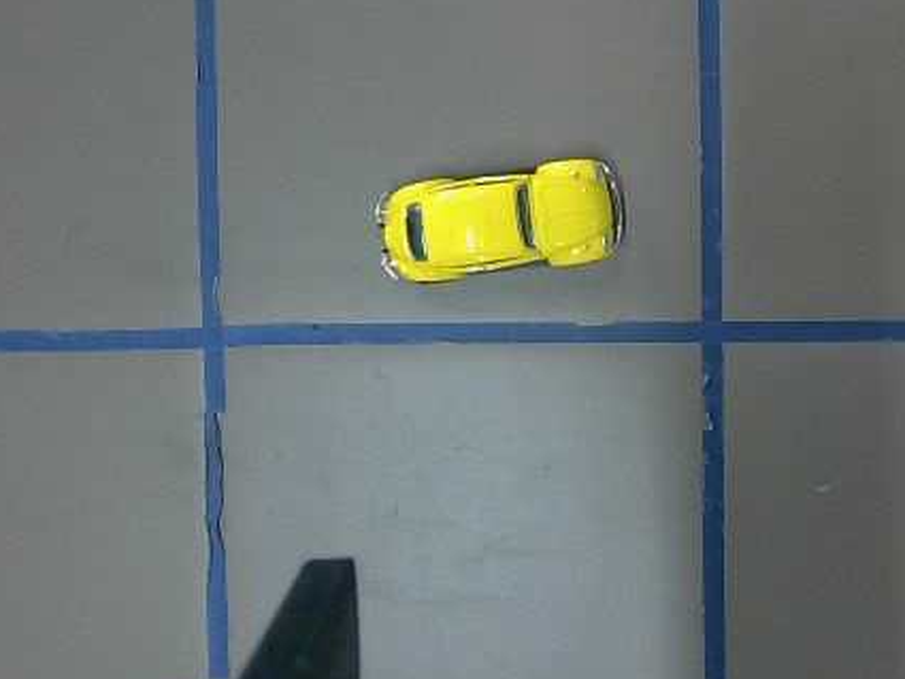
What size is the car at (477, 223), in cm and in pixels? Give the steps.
True size ≈ 11.4 cm
Edges: (379, 236), (622, 205)
Size in pixels = √((622 - 379)² + (236 - 205)²) = 245 px
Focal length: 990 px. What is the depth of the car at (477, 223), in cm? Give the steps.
Distance = focal length × true size / size in pixels = 990 × 11.4 / 245 = 46.1 cm
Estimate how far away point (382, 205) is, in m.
0.47
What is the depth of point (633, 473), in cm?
46.9
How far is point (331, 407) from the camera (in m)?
0.48
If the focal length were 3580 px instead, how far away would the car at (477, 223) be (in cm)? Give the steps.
Distance = focal length × true size / size in pixels = 3580 × 11.4 / 245 = 166.6 cm
